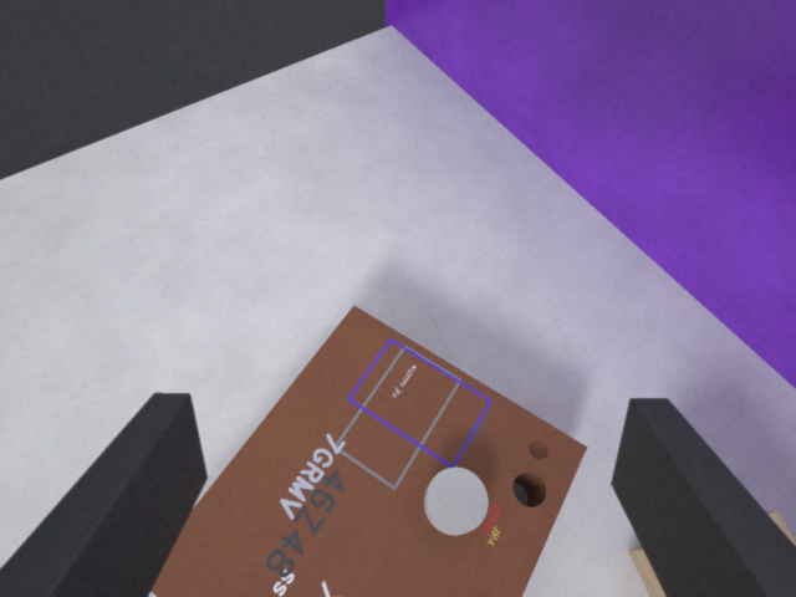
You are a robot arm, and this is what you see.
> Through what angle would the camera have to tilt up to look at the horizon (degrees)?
61 deg
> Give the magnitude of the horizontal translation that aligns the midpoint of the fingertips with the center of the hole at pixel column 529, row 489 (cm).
9.6 centimeters
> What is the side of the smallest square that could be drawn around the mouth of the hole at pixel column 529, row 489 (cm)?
2.1 centimeters
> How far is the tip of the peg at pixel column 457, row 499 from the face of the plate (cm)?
1.6 centimeters
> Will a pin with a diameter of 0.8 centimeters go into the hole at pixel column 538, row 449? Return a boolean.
true
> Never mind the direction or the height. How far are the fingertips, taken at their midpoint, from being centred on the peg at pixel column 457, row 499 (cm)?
4.7 centimeters
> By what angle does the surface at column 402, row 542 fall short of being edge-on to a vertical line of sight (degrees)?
90 deg
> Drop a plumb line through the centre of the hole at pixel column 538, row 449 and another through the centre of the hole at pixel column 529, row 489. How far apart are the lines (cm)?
2.6 centimeters
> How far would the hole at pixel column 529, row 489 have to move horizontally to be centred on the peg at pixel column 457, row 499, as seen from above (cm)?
5.0 centimeters
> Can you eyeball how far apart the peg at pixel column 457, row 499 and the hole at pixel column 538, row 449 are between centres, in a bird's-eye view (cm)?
6.7 centimeters
